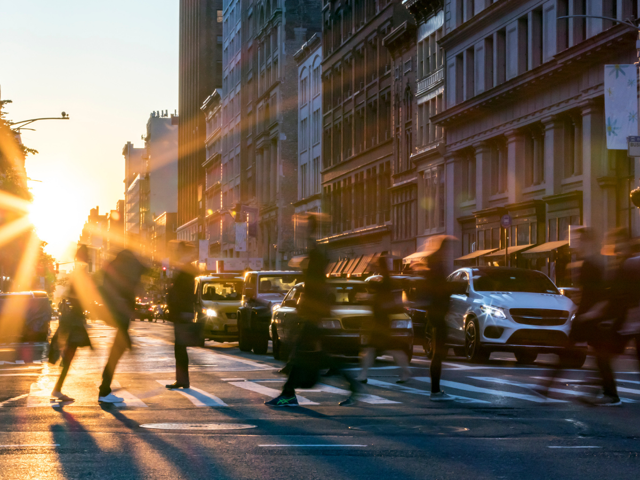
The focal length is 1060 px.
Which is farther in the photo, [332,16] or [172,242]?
[332,16]

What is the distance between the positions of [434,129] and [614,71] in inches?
950

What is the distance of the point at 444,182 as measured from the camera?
178ft

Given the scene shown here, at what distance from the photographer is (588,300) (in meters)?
11.9

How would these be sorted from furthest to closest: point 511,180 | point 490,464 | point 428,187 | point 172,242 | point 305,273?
point 428,187 > point 511,180 > point 172,242 > point 305,273 > point 490,464

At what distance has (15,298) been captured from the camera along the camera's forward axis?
36.1 metres

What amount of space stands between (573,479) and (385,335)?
6236 mm

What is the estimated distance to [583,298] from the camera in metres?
12.0

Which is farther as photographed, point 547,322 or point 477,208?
point 477,208

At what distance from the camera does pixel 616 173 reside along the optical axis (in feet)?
125

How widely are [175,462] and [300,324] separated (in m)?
4.18

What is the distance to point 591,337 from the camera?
38.5 feet

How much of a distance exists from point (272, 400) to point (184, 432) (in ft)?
8.26

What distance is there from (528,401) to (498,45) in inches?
1480

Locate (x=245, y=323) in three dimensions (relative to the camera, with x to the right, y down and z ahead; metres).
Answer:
(-1.73, 1.93, 24.59)

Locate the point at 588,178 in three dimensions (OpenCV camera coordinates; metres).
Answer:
(9.92, -2.28, 39.28)

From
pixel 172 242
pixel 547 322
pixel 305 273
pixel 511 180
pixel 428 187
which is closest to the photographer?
pixel 305 273

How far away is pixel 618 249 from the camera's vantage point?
464 inches

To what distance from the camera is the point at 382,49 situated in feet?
216

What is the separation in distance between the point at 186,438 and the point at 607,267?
17.9 feet

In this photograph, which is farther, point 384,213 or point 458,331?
point 384,213

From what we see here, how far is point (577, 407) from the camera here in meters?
11.8

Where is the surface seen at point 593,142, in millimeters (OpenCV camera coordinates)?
(10044, -3596, 38998)
